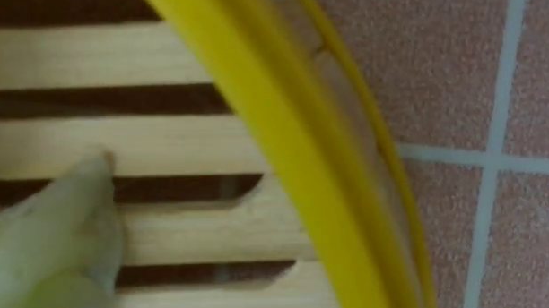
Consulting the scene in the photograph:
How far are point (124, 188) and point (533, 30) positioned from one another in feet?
0.233

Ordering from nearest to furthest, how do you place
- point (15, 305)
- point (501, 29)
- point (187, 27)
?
1. point (187, 27)
2. point (15, 305)
3. point (501, 29)

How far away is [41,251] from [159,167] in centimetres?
1.9

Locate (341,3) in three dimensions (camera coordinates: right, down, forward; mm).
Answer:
(11, -25, 137)

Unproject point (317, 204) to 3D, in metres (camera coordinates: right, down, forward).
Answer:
(0.004, 0.005, 0.078)

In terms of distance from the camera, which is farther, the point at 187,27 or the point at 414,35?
the point at 414,35

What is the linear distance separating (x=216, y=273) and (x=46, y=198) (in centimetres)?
2.7

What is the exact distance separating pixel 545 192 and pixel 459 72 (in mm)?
27

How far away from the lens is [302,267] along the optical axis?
0.396 ft

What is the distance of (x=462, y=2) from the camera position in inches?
5.30

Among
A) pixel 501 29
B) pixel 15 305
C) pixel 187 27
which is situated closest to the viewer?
pixel 187 27

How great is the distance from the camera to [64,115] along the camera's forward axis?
12.0 centimetres

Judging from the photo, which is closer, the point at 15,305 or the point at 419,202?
the point at 15,305

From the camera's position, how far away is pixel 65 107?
0.122 meters

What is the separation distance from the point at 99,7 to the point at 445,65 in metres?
0.056

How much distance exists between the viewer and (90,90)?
0.122 meters

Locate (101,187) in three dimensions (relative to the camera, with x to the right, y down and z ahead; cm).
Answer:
(-2.4, 0.5, 11.9)

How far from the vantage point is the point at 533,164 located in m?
0.139

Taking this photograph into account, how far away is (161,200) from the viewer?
12.7 cm

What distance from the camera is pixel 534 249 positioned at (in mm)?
142

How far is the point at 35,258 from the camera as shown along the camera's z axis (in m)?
0.114

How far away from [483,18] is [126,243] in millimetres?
68
